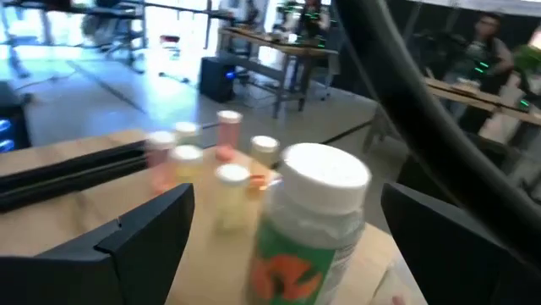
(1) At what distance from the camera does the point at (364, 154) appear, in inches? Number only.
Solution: 110.7
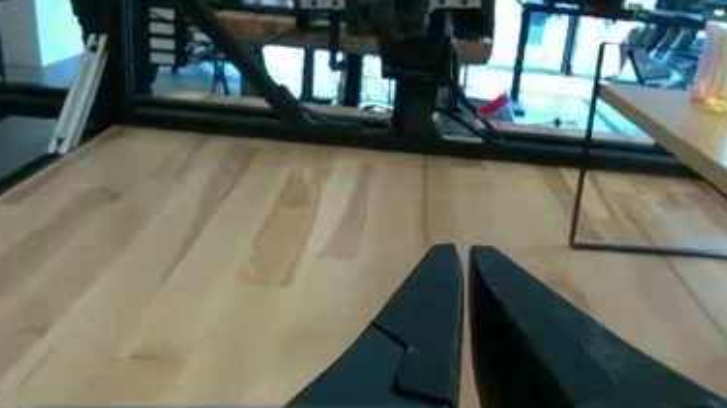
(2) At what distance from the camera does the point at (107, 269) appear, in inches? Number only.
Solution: 18.3
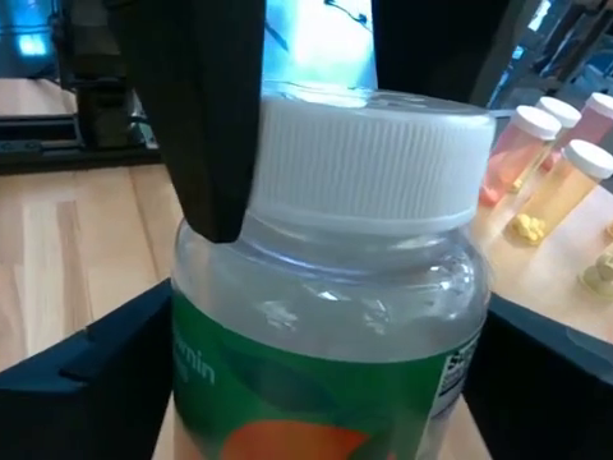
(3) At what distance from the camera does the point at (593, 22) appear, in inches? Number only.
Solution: 112.3
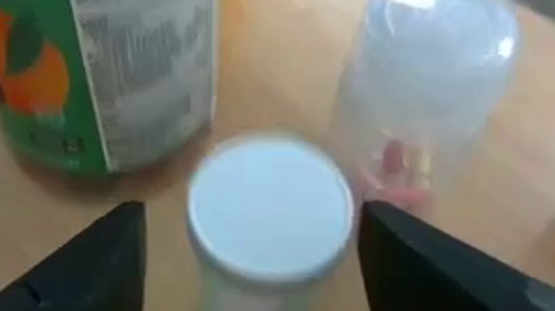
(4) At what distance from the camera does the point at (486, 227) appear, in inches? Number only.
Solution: 6.6
